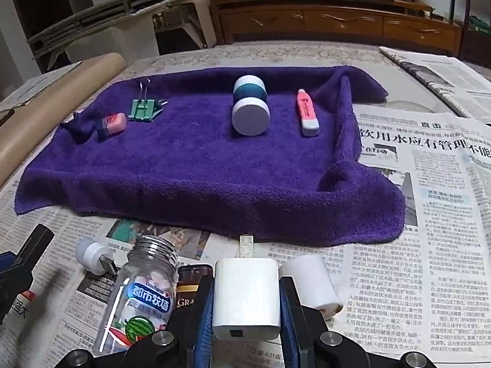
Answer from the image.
1. Checking: how far is the white charger at (247, 281) from my camera right now?
The white charger at (247, 281) lies at roughly 10.3 cm from the camera.
2. distance camera the white roll at (308, 269)
The white roll at (308, 269) sits 14.5 cm from the camera.
3. How wide do my fingers need to spread to hold the white charger at (247, 281)?
The white charger at (247, 281) measures 2.4 cm across.
